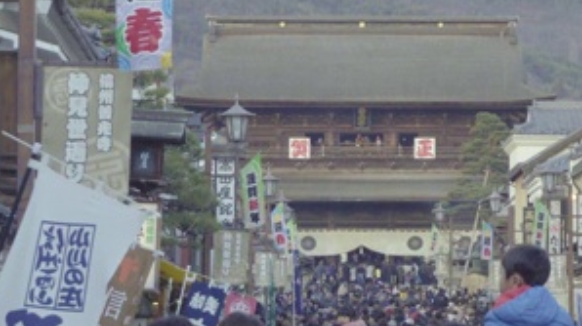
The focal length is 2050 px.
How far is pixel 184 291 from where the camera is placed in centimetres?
1890

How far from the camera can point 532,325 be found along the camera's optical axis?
803cm

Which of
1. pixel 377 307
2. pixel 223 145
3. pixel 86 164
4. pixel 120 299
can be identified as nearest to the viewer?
pixel 120 299

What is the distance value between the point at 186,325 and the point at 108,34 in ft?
89.1

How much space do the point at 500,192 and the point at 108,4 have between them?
20961 millimetres

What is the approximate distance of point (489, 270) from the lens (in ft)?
211

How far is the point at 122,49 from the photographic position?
1990 centimetres

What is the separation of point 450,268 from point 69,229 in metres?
67.1

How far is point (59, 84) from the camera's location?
1663 centimetres

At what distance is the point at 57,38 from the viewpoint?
26.6m

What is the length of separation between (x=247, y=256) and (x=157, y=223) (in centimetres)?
1019

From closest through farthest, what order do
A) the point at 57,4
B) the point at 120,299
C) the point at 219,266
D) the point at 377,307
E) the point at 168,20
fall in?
the point at 120,299 → the point at 168,20 → the point at 57,4 → the point at 219,266 → the point at 377,307

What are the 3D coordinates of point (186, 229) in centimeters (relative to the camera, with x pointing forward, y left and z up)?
(3876, 197, -125)

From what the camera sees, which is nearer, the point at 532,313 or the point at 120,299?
the point at 532,313

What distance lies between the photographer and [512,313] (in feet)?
26.4

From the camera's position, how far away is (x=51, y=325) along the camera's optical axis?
682 centimetres

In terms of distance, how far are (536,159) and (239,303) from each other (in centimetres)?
4215

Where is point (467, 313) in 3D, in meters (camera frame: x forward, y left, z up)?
(49.05, -4.24, -3.60)

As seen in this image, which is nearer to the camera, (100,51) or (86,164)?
(86,164)

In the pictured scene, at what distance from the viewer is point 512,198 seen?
69.0 meters

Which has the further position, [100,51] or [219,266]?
[219,266]

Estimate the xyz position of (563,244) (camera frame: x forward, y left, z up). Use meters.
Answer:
(45.87, -6.11, -1.84)

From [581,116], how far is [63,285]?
73555mm
